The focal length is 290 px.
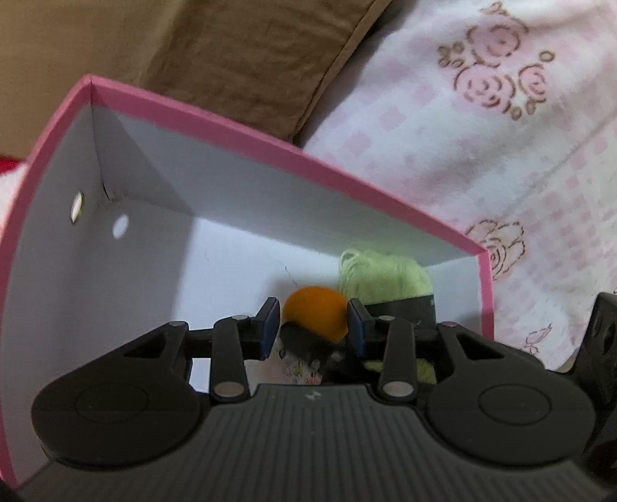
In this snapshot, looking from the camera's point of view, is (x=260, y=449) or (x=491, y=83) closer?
(x=260, y=449)

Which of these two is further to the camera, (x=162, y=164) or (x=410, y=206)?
(x=410, y=206)

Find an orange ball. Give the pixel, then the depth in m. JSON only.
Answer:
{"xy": [314, 312], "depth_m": 0.156}

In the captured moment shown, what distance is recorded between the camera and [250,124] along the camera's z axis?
0.473ft

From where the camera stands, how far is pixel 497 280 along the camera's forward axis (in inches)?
9.88

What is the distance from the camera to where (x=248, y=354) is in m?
0.097

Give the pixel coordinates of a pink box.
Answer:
(247, 127)

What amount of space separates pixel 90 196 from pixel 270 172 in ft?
0.368

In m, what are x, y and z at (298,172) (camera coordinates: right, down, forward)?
(-0.006, -0.030, 0.129)

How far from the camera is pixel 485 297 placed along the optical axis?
0.198m

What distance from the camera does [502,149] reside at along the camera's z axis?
0.157m

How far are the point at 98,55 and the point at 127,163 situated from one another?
6.1 centimetres

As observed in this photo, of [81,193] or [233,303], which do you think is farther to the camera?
[233,303]

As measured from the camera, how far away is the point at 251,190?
148 mm

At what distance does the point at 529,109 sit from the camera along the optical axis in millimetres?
128

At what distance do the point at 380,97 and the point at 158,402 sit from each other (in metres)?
0.194

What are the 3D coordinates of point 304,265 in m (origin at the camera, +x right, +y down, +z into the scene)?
(-0.006, 0.021, 0.233)

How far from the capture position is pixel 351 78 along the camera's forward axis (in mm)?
175
